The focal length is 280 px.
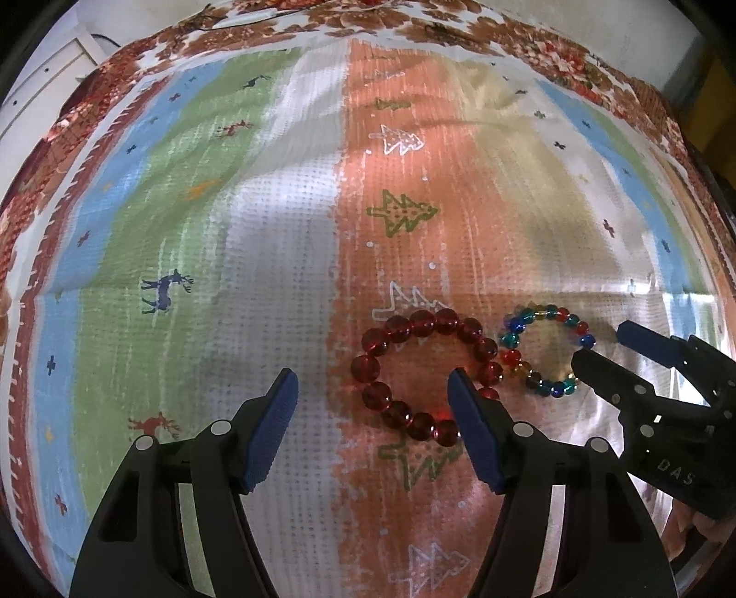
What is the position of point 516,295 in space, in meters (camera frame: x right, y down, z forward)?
(0.084, -0.005, 0.150)

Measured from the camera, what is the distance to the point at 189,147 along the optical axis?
179 millimetres

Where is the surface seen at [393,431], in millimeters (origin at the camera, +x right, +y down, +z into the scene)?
(9, 58, 119)

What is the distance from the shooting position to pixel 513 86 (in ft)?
0.882

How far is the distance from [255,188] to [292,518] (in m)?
0.184

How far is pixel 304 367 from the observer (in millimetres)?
127

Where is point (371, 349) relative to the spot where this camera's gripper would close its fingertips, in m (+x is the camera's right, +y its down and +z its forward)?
(0.000, -0.014, -0.002)

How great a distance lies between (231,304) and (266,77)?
0.898 ft

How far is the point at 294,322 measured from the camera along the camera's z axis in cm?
13.5

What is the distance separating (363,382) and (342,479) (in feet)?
0.152

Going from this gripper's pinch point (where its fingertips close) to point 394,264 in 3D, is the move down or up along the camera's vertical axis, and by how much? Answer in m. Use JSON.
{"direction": "up", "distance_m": 0.056}

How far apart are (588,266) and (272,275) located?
8.30 inches

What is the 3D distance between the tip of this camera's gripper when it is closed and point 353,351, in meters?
0.015

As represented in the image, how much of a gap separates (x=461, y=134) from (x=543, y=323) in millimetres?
170

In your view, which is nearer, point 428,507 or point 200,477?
point 200,477

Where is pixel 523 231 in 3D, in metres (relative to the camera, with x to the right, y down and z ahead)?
(0.101, -0.049, 0.166)

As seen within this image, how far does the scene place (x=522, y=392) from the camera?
12.9 centimetres

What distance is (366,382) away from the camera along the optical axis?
12.4 cm

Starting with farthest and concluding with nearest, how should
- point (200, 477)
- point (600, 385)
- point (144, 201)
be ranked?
point (144, 201), point (600, 385), point (200, 477)

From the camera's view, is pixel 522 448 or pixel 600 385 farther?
pixel 600 385

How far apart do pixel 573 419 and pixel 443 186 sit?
0.560ft

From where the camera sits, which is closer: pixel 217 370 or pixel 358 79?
pixel 217 370

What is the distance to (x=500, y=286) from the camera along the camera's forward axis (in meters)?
0.151

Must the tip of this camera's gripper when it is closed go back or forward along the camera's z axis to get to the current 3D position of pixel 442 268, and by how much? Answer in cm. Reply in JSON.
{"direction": "forward", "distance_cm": 2.2}

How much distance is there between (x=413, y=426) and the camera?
11.6cm

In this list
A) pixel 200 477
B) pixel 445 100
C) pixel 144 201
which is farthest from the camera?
pixel 445 100

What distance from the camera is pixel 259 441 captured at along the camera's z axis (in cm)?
7.3
